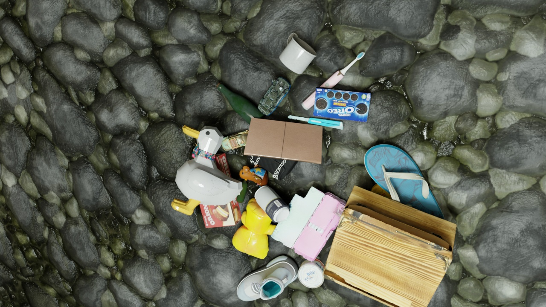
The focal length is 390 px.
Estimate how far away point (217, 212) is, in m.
1.262
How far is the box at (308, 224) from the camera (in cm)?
120.1
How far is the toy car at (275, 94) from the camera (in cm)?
115.0
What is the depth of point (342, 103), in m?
1.067
